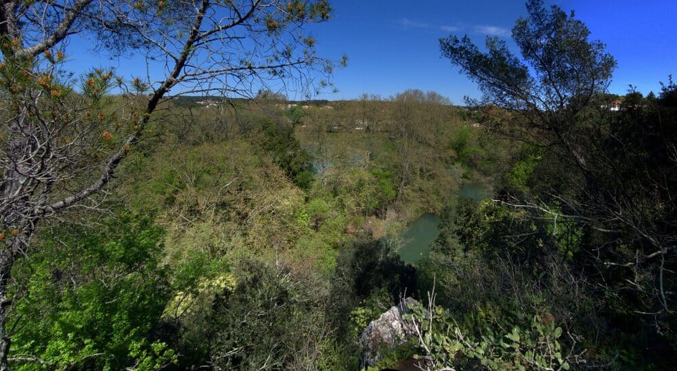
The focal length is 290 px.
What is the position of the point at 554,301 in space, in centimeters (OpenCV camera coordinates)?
(304, 164, 405)

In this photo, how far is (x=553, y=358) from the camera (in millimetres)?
1681

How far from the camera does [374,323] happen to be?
7.16m

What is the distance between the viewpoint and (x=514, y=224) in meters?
9.38

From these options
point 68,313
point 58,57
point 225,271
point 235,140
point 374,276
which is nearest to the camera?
point 58,57

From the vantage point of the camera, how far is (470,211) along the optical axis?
463 inches

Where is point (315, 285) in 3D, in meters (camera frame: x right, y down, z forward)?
(-0.64, 2.75, 7.95)

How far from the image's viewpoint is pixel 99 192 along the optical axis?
250 centimetres

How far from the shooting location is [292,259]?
12.2 m

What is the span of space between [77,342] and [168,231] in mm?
8149

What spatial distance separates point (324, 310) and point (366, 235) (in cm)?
653

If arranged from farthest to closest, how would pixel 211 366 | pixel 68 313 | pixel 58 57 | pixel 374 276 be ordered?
pixel 374 276, pixel 211 366, pixel 68 313, pixel 58 57

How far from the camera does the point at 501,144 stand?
15078 mm

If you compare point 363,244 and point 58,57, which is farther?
point 363,244

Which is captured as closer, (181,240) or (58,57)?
(58,57)

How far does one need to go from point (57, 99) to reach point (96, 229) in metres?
3.18

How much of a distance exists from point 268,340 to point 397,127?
1947 centimetres

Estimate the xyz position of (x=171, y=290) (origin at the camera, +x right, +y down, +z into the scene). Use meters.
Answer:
(-2.88, 1.81, 5.02)

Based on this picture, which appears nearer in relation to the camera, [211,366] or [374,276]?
[211,366]

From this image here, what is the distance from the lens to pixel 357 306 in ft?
29.6

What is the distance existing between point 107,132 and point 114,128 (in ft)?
0.43

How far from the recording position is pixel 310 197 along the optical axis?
56.2 ft

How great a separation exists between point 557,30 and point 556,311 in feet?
16.5
